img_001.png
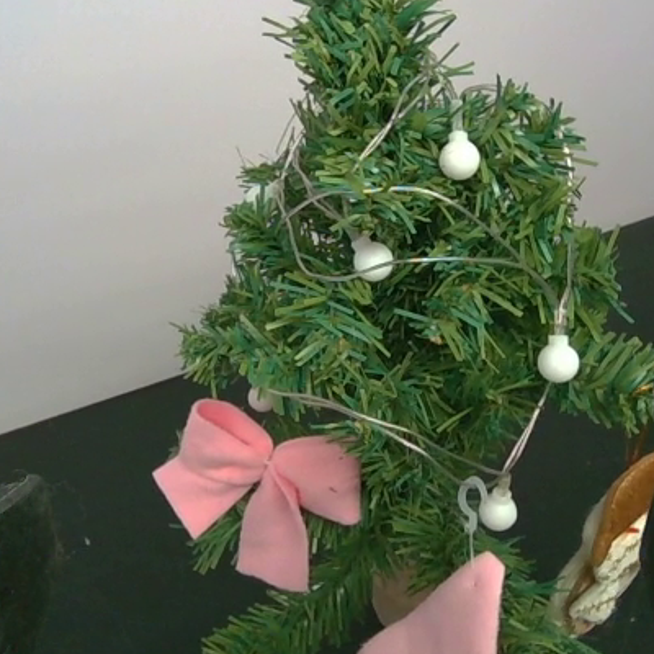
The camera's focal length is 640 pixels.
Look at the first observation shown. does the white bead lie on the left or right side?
right
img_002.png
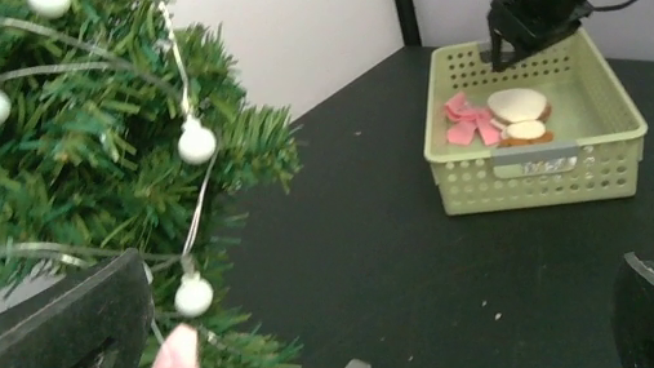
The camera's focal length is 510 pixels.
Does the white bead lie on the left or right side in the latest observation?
left
